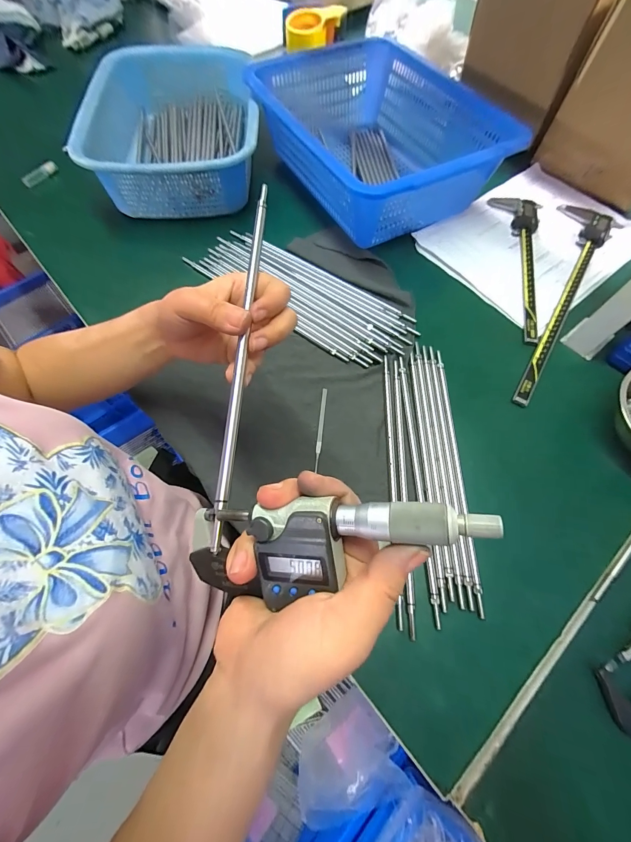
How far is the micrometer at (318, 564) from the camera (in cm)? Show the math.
Edge pixels: (192, 566), (504, 528)
True span ≈ 15.2 cm
Span in the image = √((504 - 192)² + (566 - 528)²) = 314 px
Focal length ≈ 340 px
Depth = focal length · true span / span in the image = 340 · 15.2 / 314 = 16.5 cm
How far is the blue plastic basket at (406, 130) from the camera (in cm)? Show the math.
Edge pixels: (282, 54), (443, 221)
True span ≈ 35.2 cm
Span in the image = √((443 - 282)² + (221 - 54)²) = 232 px
Depth = focal length · true span / span in the image = 340 · 35.2 / 232 = 51.6 cm
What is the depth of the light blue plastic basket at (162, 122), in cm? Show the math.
Edge pixels: (69, 131), (259, 131)
True span ≈ 29.4 cm
Span in the image = 259 - 69 = 190 px
Depth = focal length · true span / span in the image = 340 · 29.4 / 190 = 52.6 cm
